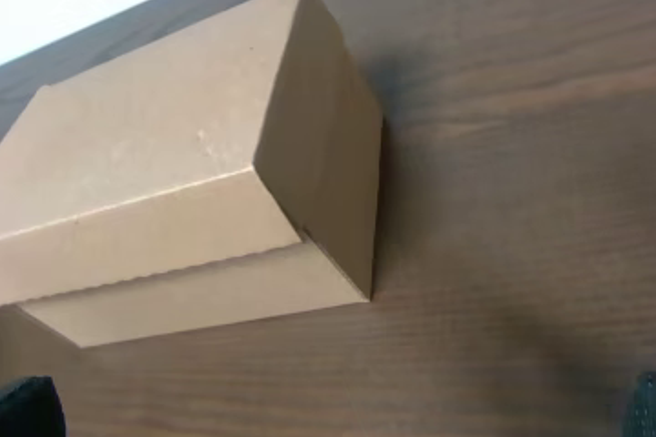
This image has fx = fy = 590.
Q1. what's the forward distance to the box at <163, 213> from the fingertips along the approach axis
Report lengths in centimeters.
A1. Roughly 13.3 cm

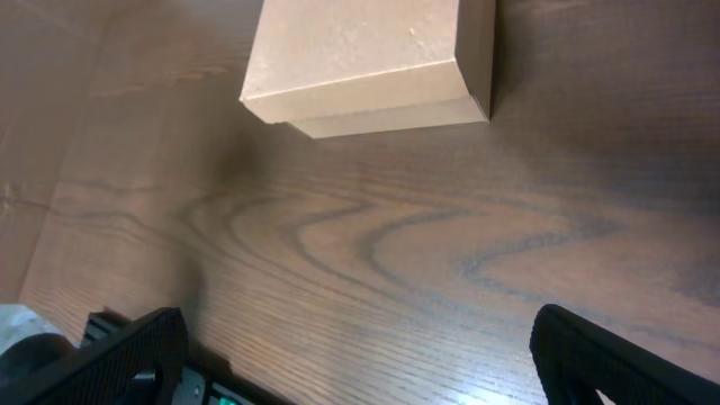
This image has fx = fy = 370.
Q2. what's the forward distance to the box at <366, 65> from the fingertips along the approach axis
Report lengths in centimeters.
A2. Roughly 20.0 cm

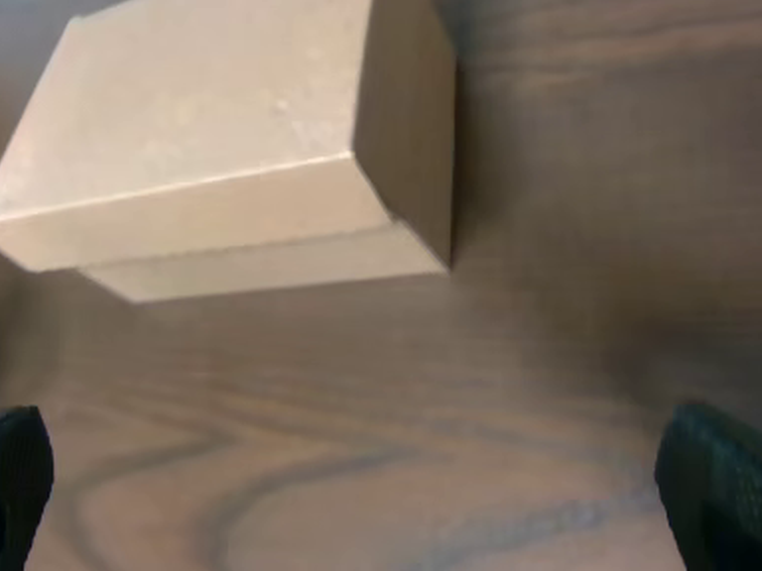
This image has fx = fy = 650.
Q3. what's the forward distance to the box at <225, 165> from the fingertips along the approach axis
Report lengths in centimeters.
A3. Roughly 14.6 cm

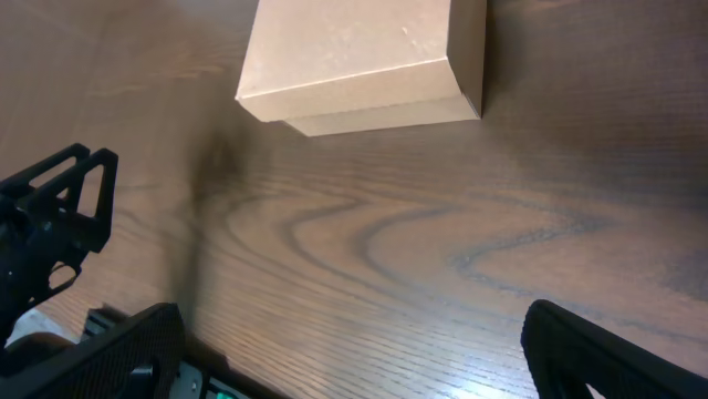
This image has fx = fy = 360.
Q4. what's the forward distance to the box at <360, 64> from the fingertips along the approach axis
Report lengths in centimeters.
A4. Roughly 20.0 cm

